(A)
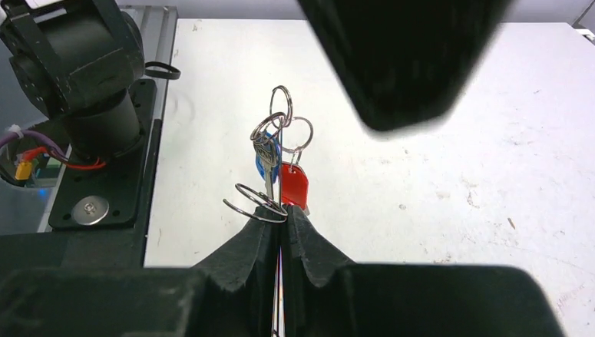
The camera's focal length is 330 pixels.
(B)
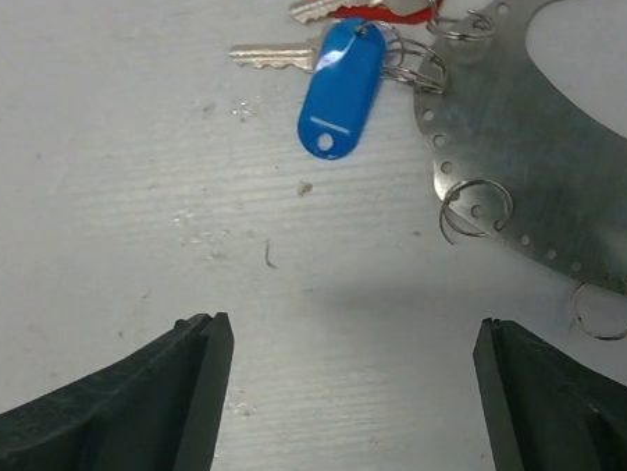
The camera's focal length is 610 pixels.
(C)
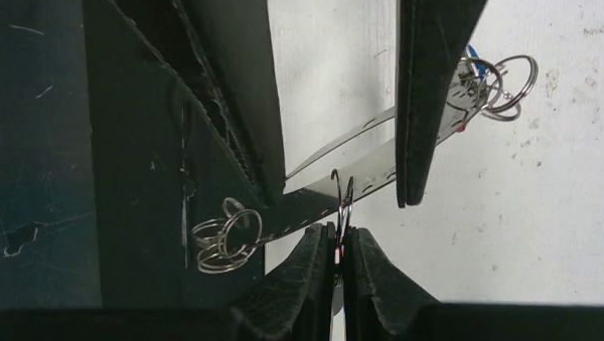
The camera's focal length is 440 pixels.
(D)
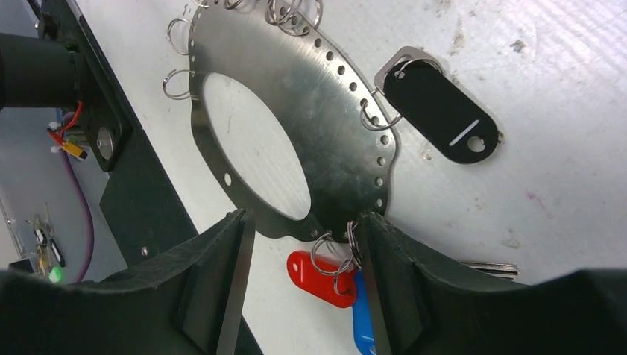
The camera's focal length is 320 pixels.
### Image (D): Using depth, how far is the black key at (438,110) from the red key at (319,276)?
It comes to 10.1 centimetres.

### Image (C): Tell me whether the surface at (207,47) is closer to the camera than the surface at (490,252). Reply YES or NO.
YES

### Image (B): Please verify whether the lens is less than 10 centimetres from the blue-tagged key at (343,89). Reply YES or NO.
NO

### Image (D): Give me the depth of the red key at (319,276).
Maybe 17.2 centimetres.

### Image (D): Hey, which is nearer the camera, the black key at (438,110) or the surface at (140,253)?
the black key at (438,110)

